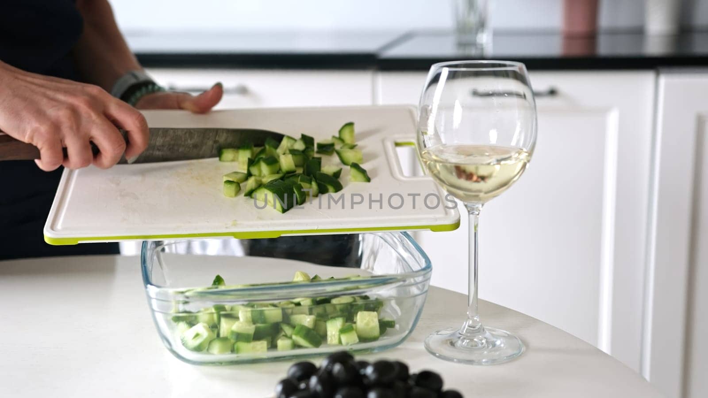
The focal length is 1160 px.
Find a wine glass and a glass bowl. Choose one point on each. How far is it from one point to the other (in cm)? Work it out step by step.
Wine glass: at (475, 171), depth ≈ 79.5 cm
Glass bowl: at (283, 300), depth ≈ 78.1 cm
Gap in the image plane ≈ 15.7 cm
Depth gap = 79.5 - 78.1 = 1.4 cm
Total distance = sqrt(gap in the image plane^2 + depth gap^2) = sqrt(15.7^2 + 1.4^2) = 15.8 cm
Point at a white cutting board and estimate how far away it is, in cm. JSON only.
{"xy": [239, 216], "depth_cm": 89.9}
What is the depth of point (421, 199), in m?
0.93
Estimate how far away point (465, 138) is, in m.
0.81
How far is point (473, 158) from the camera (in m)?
0.80
